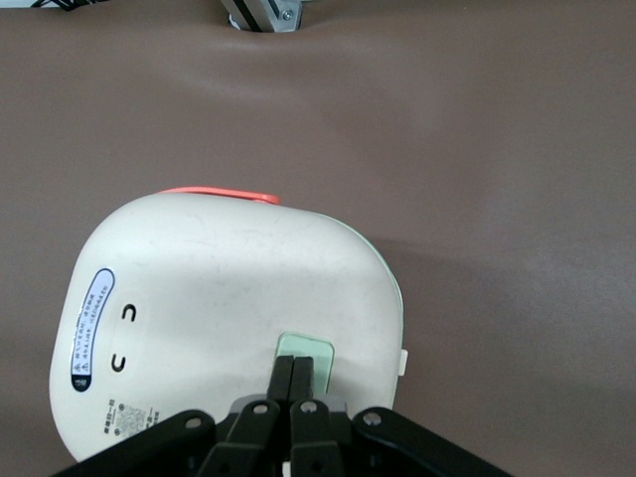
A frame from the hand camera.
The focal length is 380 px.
Distance of the point at (519, 126) from the lens in m?
Answer: 0.332
What distance is the point at (320, 177) from the camera at in m?
Answer: 0.369
Work out how far the point at (336, 150) is from the camera's viewpoint. Give it in m.
Answer: 0.369
